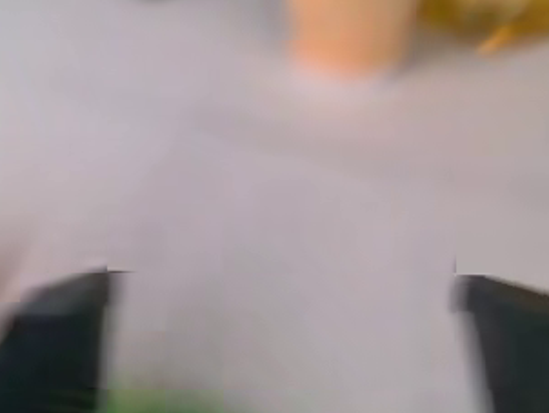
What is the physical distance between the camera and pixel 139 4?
0.396 meters

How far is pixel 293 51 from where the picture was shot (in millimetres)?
351

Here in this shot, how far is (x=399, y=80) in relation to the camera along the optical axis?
328 millimetres

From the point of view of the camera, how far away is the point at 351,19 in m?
0.331

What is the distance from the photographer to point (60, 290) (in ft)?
0.301
